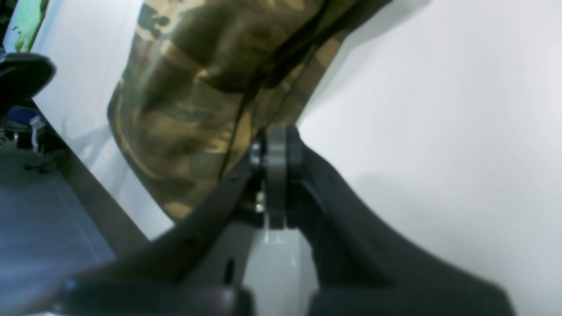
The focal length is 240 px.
how far apart the surface at (418, 184) and the surface at (232, 197)
4.0 inches.
For this image, determine the depth of the cloth at (197, 101). Don't guess: give "null" if it isn't shown.
7.0 inches.
If I'm looking through this camera, how far away is the surface at (484, 226)?
4.3 inches.
